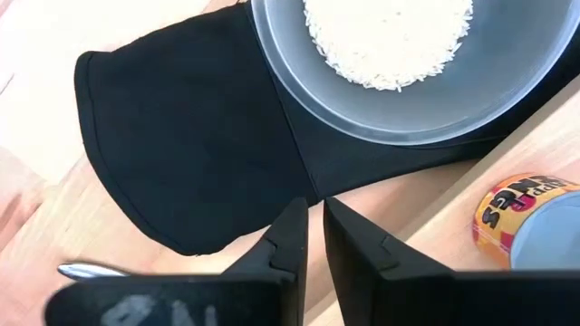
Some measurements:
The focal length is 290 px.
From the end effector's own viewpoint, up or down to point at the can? Down.
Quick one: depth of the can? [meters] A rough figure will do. 0.15 m.
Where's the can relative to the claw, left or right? Right.
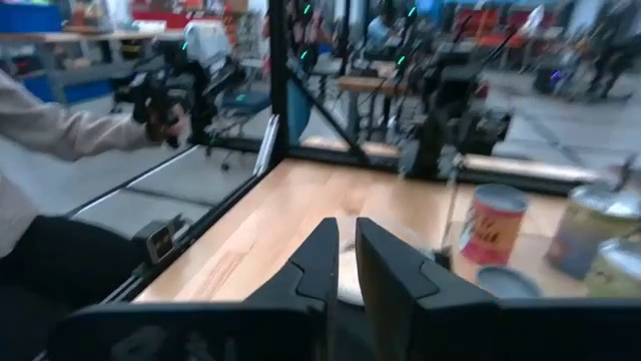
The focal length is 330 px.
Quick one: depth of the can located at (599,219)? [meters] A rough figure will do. 0.36 m.
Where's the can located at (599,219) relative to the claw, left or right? Right.
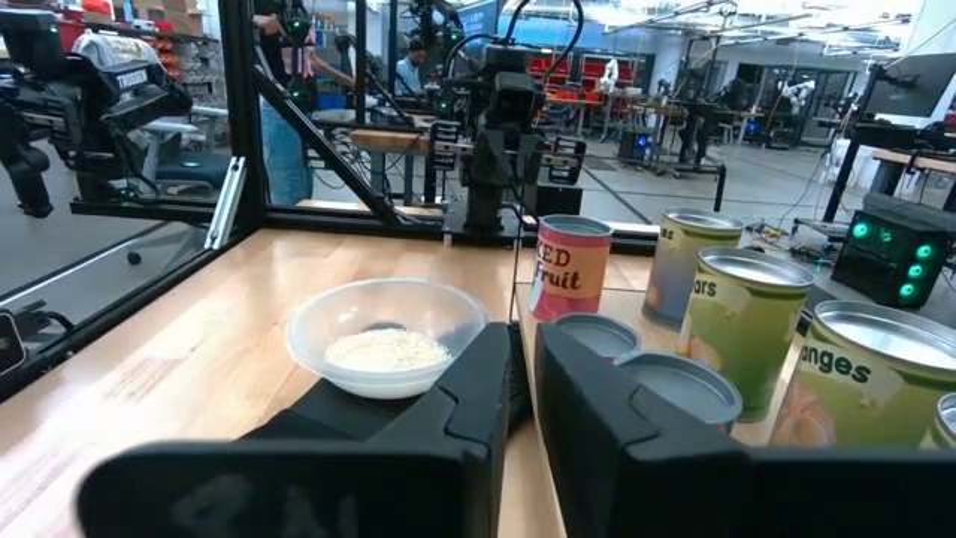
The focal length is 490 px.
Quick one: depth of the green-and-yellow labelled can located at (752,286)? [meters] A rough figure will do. 0.29 m.
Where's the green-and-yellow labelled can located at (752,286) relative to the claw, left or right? Right.
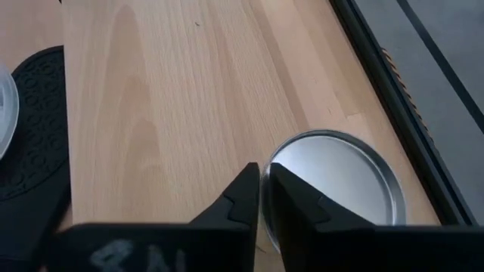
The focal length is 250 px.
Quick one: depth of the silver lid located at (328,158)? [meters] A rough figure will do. 0.12 m.
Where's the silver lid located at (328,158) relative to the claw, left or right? Right.
